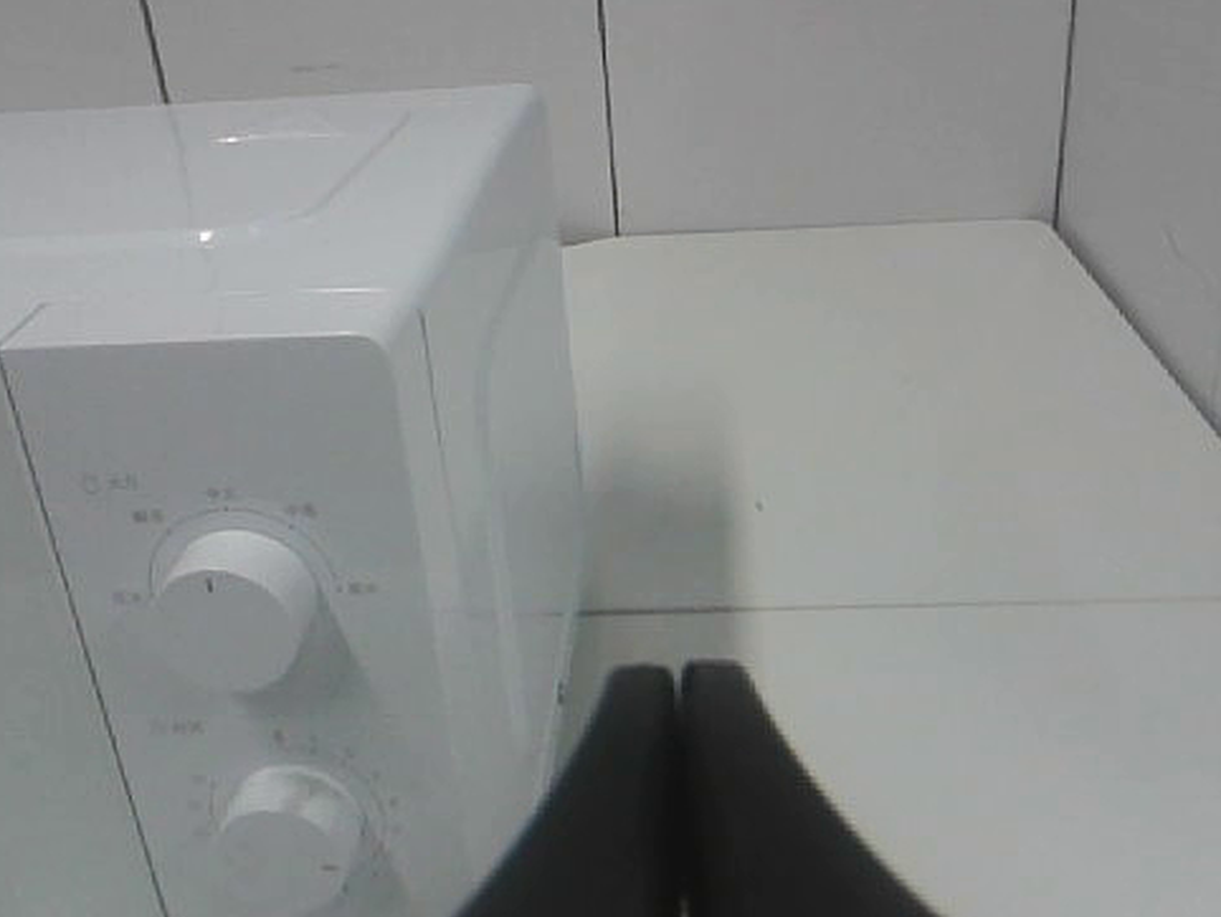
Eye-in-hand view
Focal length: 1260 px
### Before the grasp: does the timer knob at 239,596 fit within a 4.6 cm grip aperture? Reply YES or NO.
YES

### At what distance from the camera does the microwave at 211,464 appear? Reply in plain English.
Around 29.8 cm.

